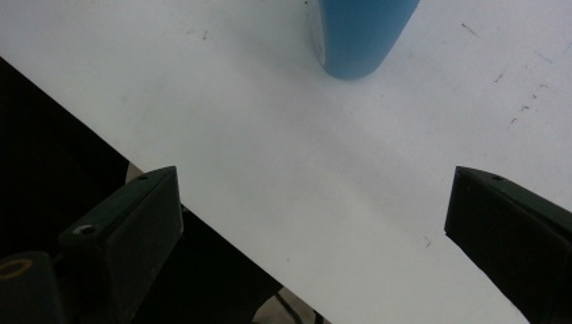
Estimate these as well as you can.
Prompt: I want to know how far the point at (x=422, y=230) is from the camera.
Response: 221mm

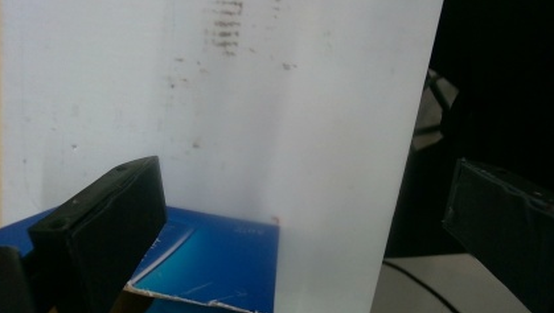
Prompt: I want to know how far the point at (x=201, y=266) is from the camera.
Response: 248mm

